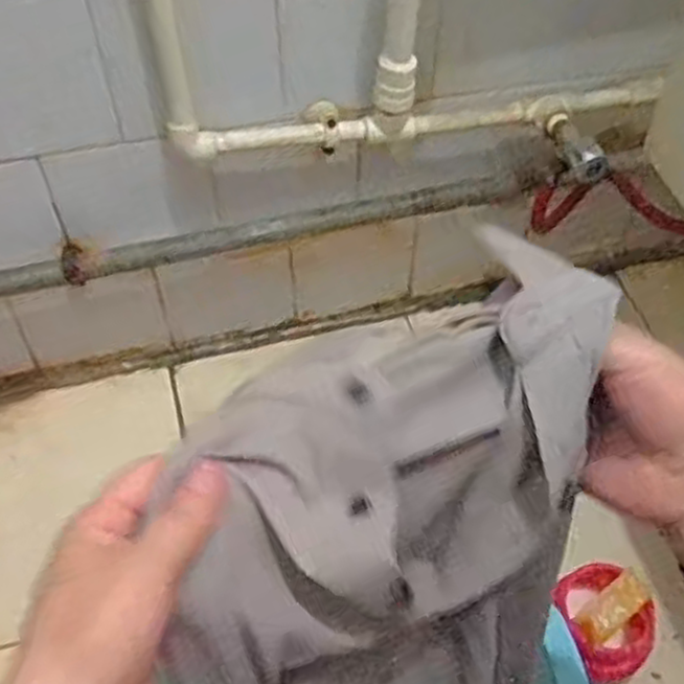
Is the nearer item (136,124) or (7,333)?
(136,124)

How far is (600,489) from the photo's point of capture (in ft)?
1.176

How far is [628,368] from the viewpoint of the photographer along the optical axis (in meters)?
0.329

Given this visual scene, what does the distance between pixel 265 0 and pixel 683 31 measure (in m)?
0.343

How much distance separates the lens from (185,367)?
0.988m

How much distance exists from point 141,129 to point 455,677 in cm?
55.1

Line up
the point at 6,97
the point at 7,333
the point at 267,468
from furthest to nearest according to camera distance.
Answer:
the point at 7,333, the point at 6,97, the point at 267,468

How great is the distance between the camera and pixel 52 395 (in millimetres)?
972

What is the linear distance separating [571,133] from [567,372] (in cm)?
52.8

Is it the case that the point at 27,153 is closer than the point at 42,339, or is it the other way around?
the point at 27,153

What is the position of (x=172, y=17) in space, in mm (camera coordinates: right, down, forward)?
(-135, -261, 676)

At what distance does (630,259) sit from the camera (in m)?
1.128

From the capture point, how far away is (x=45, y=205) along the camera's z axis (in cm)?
79.7

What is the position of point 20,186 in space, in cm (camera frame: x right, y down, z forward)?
(-29.2, -14.1, 77.6)

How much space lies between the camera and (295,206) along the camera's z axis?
2.842ft

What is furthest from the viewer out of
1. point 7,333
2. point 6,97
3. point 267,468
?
point 7,333

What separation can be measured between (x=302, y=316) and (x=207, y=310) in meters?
0.118

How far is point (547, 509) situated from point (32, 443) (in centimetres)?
74.1

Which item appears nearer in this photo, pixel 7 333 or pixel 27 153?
pixel 27 153

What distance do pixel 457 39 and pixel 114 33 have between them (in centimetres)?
33.7

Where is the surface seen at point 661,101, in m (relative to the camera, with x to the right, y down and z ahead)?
(0.268, -0.200, 0.663)

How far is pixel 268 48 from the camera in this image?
728 mm

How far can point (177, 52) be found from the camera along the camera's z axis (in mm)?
696
